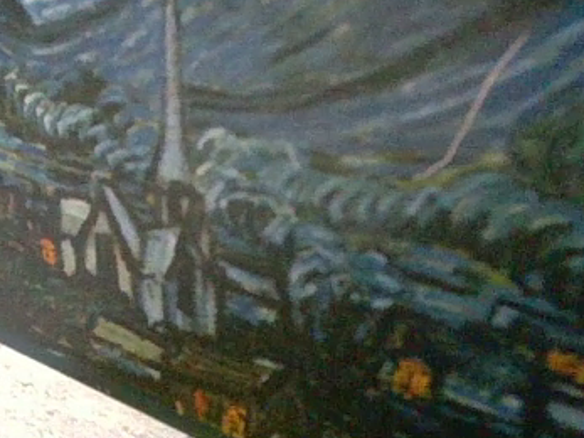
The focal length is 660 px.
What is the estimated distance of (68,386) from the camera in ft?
0.621

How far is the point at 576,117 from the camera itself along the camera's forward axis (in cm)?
5.1

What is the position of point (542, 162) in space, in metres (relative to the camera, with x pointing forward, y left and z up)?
(0.053, -0.019, 0.004)

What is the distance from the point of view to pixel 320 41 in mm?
57

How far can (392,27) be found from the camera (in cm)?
5.5

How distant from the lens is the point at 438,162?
0.056m

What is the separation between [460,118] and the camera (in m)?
0.054

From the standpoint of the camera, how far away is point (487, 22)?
52 millimetres

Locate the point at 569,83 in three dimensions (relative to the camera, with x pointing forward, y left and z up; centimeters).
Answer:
(5.1, -2.0, 1.0)

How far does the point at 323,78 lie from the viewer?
0.058 metres

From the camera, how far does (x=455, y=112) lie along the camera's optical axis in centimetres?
5.4

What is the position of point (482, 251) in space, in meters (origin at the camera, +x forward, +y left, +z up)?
(0.057, -0.016, -0.003)
